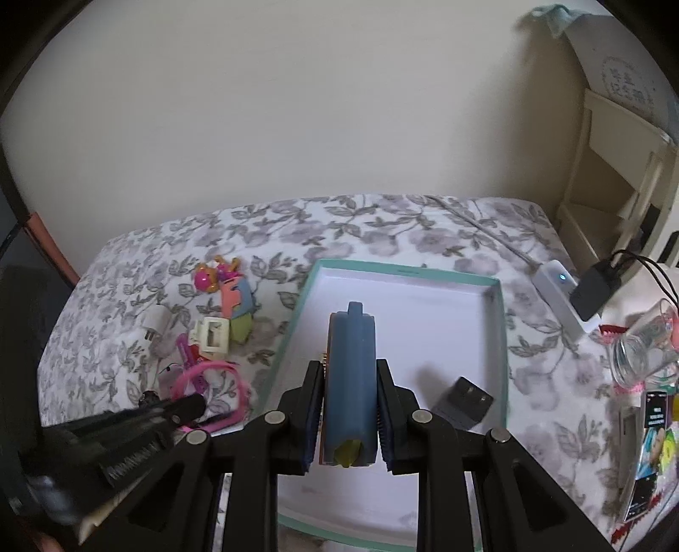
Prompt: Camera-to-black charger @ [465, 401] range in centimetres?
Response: 18.2 cm

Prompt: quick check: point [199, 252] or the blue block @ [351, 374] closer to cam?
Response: the blue block @ [351, 374]

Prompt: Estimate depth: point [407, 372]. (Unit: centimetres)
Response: 25.7 cm

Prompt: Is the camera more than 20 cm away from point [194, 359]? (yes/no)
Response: yes

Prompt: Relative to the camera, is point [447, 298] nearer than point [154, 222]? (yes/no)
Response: yes

